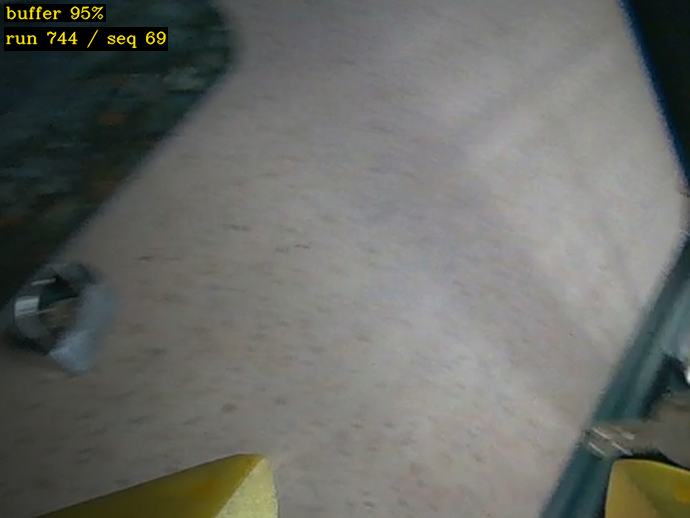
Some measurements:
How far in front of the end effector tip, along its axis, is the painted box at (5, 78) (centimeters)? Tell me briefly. Around 7.6 cm to go.
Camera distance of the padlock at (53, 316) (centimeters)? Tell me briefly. Its depth is about 18.5 cm.
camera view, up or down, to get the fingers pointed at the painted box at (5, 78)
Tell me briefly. The gripper should go up.
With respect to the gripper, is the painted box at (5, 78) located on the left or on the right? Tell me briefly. Should be left.
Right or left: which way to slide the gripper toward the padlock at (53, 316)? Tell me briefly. Looks like left.
